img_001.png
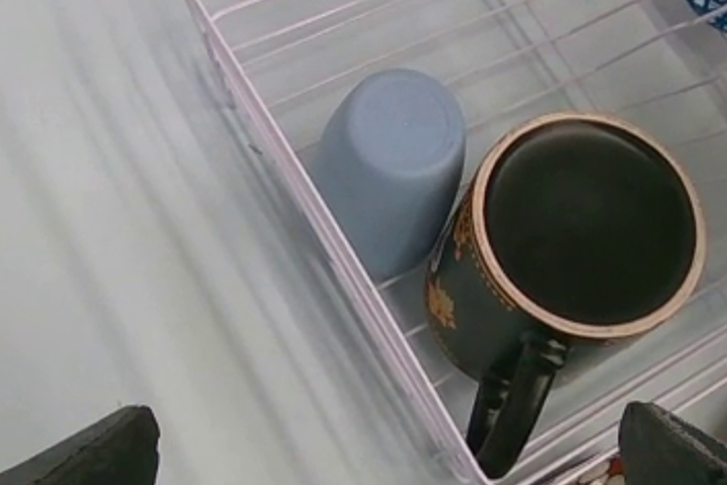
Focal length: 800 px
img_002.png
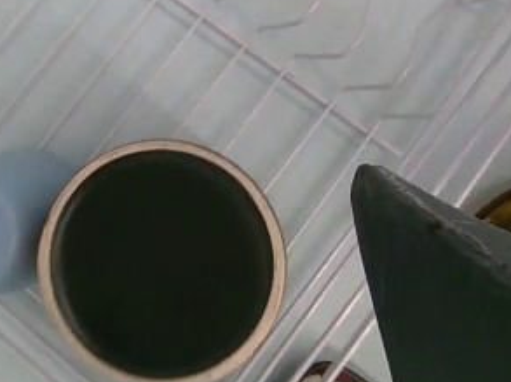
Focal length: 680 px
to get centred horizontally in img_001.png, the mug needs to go left.
